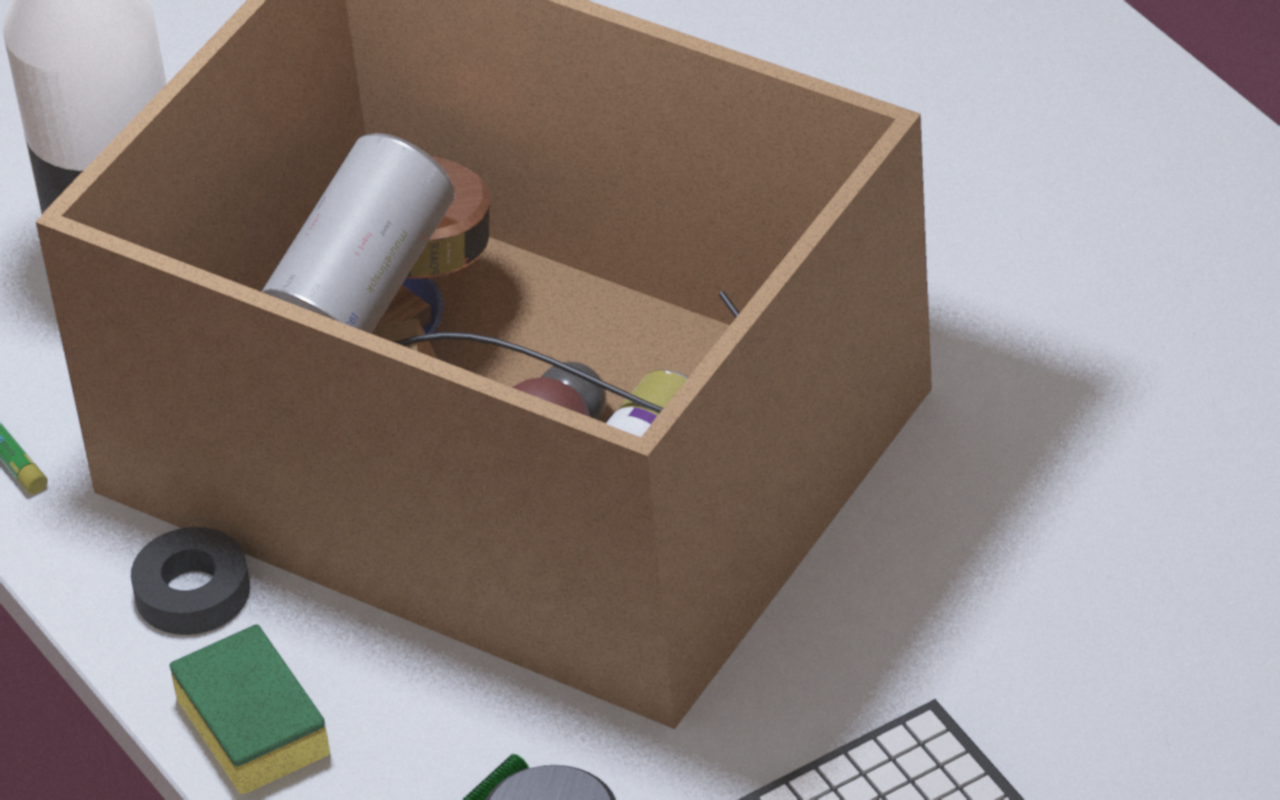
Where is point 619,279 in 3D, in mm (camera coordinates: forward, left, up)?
(2974, 12, 73)

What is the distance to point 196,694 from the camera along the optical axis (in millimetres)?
2729

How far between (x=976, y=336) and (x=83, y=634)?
562 millimetres

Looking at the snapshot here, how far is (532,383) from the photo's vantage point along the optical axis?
2815mm

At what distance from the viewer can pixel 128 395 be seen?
2799 mm

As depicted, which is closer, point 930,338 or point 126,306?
point 126,306

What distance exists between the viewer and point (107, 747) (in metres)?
3.811

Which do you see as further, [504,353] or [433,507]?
[504,353]

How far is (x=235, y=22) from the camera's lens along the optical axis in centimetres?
284.1

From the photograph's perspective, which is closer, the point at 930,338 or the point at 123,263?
the point at 123,263

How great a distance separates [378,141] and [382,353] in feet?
0.735

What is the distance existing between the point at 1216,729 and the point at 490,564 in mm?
412

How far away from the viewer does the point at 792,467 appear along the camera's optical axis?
9.025 ft

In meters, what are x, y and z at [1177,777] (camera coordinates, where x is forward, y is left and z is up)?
(2.677, -0.294, -0.207)

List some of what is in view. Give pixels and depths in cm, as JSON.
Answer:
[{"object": "sponge", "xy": [249, 708], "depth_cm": 271.9}]

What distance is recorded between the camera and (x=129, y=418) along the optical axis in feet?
9.235

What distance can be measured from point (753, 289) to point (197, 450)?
353 millimetres

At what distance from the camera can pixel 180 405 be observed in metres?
2.777
